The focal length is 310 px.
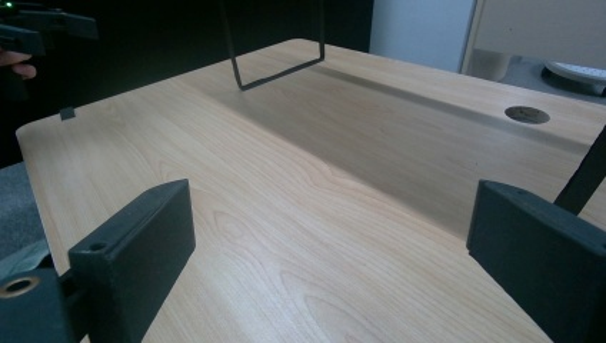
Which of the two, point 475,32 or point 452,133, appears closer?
point 452,133

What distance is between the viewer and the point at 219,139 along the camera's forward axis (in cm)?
46.2

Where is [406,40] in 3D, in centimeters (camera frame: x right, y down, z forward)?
(58.1, -73.2, 172.9)

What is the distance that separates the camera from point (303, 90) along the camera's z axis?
583 millimetres

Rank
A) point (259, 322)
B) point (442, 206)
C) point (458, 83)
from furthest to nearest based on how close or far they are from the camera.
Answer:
1. point (458, 83)
2. point (442, 206)
3. point (259, 322)

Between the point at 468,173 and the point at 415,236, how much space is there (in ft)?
0.370

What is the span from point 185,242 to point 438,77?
591mm

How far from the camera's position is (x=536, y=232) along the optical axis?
74mm

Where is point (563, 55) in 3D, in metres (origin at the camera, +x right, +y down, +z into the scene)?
(1.045, -0.468, 1.235)

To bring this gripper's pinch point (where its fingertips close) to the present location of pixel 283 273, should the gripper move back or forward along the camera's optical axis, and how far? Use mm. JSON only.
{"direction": "forward", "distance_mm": 149}

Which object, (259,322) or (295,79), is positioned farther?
(295,79)

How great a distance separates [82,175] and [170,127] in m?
0.144

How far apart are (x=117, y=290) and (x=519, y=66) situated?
2558mm

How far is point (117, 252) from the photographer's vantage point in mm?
62

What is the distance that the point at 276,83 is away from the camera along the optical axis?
628 mm

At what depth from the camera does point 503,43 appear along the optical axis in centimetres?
139.6

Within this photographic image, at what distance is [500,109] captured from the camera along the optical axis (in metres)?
0.448

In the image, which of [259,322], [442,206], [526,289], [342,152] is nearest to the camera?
[526,289]

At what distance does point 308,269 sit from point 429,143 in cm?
23.7

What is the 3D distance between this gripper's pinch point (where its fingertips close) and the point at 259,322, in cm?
16.0

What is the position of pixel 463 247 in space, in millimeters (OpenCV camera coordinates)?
(135, 64, 259)

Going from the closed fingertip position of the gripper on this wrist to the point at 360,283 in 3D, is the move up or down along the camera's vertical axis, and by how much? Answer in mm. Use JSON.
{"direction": "down", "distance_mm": 82}

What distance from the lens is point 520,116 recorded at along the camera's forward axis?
42.6 cm

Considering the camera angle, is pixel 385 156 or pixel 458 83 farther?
pixel 458 83

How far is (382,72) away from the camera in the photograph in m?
0.622

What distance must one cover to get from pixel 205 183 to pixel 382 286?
0.777ft

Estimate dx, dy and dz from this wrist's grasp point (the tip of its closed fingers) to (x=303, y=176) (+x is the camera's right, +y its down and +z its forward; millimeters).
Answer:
(-7, -1, 253)
